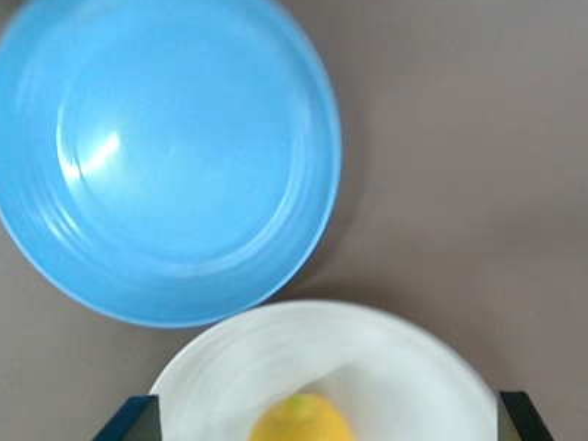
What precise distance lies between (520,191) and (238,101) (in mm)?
163

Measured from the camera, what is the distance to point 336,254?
1.078 feet

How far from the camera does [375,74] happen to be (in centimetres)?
30.2

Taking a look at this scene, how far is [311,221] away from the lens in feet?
0.994

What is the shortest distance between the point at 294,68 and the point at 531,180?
0.465ft

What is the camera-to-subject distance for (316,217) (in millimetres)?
302

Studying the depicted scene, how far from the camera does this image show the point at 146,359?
0.372 metres

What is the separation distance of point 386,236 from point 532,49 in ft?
0.421

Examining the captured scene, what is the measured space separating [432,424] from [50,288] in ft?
0.805

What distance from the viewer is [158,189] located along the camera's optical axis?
1.103 ft

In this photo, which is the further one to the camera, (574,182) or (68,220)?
(68,220)

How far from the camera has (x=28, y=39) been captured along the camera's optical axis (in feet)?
1.047

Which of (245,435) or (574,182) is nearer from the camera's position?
(574,182)

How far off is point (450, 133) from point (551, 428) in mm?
184

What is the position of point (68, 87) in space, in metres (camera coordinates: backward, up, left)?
(-0.331, 0.074, 0.124)

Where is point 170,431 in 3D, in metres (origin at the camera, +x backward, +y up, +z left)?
(-0.351, -0.123, 0.071)

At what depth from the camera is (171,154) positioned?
330 millimetres

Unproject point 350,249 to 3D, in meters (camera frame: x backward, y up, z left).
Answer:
(-0.326, -0.017, -0.032)

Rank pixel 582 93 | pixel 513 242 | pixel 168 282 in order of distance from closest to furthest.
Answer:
1. pixel 582 93
2. pixel 513 242
3. pixel 168 282

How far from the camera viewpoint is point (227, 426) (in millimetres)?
357

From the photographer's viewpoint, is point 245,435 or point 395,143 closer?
point 395,143

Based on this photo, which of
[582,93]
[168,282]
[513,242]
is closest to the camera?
[582,93]

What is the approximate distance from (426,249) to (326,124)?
9.1 cm
